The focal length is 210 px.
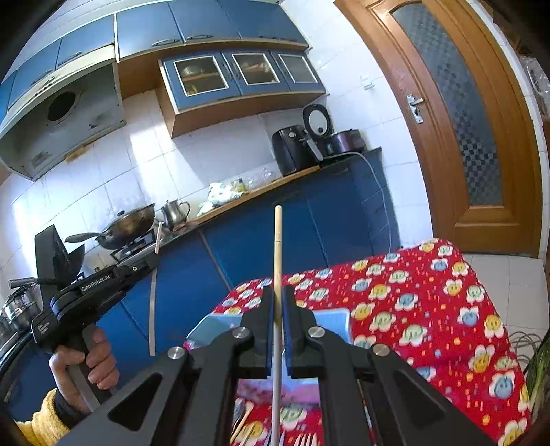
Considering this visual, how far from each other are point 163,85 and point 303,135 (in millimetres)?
854

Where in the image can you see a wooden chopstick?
[277,247]

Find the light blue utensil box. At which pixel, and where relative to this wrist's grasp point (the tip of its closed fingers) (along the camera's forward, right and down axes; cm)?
(220, 324), offset (14.1, -7.9, 8.5)

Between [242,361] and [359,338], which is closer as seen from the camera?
[242,361]

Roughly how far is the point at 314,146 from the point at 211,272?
847 millimetres

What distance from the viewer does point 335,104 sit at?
1.291 metres

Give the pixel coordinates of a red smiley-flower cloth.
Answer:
(429,308)

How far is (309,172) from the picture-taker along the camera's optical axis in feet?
2.925

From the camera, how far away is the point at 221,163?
1.224 metres

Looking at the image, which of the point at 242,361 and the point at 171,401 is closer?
the point at 171,401

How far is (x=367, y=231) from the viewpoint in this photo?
3.872ft

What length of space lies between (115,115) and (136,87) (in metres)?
0.267

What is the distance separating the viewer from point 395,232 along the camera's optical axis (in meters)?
1.384

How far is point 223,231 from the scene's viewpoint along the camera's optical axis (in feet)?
2.417

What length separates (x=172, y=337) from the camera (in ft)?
2.118

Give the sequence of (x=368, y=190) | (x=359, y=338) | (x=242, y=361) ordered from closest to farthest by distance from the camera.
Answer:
(x=242, y=361), (x=359, y=338), (x=368, y=190)

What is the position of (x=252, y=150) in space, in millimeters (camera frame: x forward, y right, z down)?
(1322, -153, -589)

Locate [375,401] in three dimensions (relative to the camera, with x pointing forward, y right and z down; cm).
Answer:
(4.8, 3.3, 5.4)

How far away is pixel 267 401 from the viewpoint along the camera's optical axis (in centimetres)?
20.6

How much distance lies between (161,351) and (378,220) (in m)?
1.365
